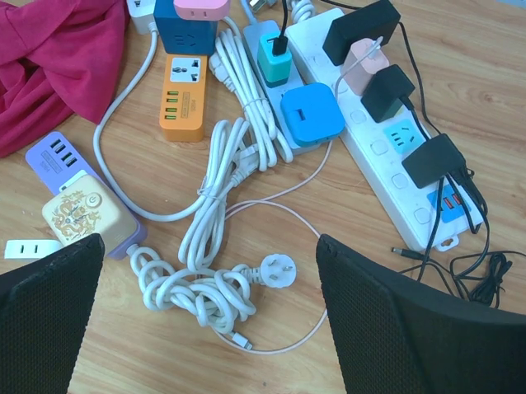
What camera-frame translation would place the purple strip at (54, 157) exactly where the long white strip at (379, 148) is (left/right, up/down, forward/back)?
Right by 35.6cm, up by 0.8cm, back by 0.8cm
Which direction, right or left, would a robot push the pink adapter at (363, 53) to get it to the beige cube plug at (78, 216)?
Left
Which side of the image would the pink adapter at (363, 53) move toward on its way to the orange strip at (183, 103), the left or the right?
Left
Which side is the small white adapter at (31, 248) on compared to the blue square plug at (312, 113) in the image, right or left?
Left
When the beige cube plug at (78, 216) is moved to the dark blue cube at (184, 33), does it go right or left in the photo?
Right
